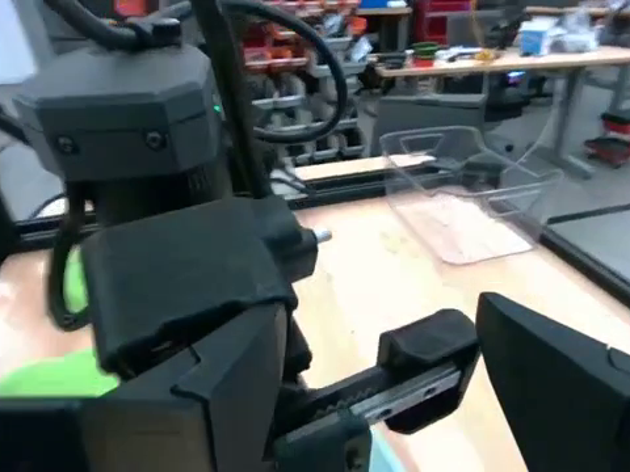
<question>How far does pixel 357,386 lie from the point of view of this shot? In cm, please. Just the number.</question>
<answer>14.6</answer>
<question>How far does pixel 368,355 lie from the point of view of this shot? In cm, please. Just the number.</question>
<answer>42.0</answer>
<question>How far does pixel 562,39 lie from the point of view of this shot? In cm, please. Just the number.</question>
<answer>256.9</answer>
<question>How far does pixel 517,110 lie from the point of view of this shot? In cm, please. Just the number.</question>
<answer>296.1</answer>
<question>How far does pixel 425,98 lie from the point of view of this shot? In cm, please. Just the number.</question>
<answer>210.3</answer>
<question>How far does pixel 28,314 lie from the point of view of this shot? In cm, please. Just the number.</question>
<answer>51.3</answer>
